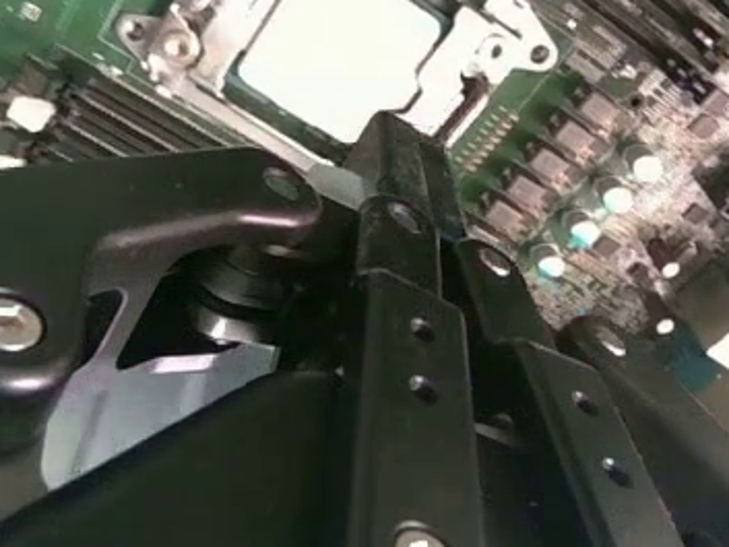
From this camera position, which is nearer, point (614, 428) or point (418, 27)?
point (614, 428)

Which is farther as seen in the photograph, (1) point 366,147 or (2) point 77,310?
(1) point 366,147

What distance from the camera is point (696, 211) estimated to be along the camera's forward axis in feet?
0.826

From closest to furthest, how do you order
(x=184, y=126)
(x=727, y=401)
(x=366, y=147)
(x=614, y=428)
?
(x=614, y=428) < (x=366, y=147) < (x=184, y=126) < (x=727, y=401)

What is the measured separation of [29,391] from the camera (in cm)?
6.7

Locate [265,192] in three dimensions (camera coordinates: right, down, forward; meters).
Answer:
(-0.013, -0.011, 0.107)

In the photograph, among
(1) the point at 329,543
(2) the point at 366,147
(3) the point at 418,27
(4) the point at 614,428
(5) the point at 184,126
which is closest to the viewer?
(1) the point at 329,543

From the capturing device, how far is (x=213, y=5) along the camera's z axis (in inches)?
8.09

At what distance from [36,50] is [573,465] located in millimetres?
193

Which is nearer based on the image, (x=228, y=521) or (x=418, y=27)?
(x=228, y=521)

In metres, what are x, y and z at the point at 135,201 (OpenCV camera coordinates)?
(-0.026, -0.008, 0.092)

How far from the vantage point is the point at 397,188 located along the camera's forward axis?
13.5 cm

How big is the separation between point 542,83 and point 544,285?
71mm

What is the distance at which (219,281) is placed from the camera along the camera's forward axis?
0.109 m

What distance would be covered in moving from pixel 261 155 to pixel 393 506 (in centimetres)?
6.0

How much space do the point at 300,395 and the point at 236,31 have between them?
0.147 m

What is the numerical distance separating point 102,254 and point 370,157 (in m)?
0.071

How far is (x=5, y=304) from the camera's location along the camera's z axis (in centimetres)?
7.1

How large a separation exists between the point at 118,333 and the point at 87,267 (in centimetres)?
1.7

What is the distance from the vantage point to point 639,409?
109mm

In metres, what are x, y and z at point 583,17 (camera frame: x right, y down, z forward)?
(0.059, -0.069, 0.216)

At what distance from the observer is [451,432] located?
80 millimetres

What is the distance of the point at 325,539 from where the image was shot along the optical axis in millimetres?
68
